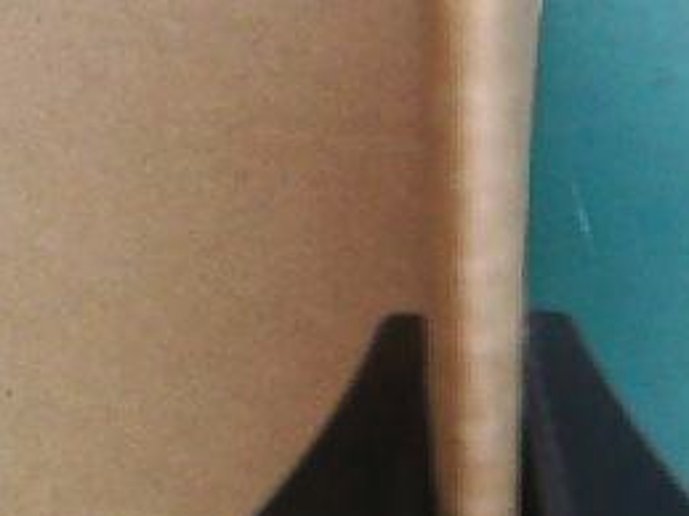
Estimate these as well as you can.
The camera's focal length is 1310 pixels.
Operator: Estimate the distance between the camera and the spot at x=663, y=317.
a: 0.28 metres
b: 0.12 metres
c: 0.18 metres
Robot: c
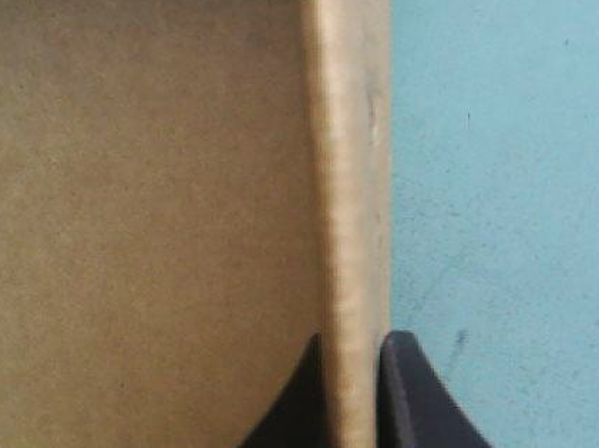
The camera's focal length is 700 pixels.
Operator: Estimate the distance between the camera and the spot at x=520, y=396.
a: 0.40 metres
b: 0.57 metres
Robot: a
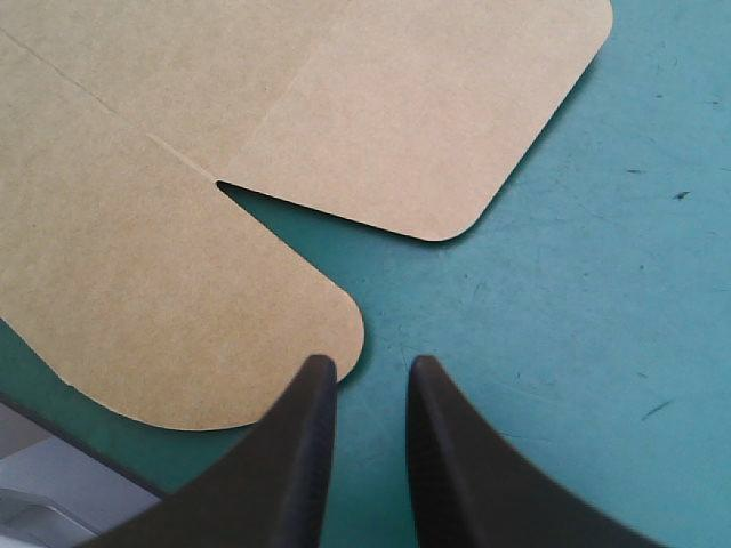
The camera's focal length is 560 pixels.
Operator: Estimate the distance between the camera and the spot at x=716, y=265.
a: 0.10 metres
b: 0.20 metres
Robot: b
